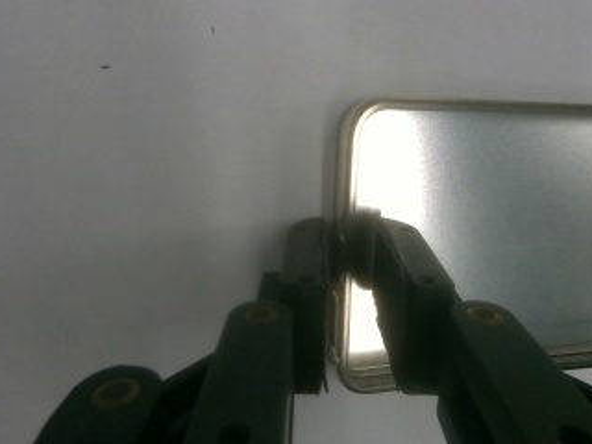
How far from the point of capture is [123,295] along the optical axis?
10.2cm

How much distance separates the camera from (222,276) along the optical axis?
0.344 ft

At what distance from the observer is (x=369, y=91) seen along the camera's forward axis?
3.90 inches

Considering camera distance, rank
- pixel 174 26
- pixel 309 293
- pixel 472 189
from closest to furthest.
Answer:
pixel 309 293
pixel 174 26
pixel 472 189

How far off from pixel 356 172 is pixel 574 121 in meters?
0.07

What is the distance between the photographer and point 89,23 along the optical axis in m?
0.09

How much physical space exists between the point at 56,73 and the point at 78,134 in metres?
0.01

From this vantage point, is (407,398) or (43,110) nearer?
(43,110)

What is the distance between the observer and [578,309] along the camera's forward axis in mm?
125

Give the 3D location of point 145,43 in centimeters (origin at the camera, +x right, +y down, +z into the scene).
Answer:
(-3.3, -3.9, 8.8)

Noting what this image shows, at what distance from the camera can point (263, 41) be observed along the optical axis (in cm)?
9.2

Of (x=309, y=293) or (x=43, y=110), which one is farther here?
(x=43, y=110)

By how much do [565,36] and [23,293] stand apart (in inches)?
6.00

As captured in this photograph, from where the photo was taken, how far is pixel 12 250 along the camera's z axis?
9.5 cm

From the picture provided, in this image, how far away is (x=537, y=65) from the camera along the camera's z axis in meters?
0.10

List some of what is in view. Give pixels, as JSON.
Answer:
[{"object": "grey see-through phone case", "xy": [520, 213]}]

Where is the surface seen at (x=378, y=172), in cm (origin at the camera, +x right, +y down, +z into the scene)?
(2.2, -1.3, 10.5)

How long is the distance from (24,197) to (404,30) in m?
0.10
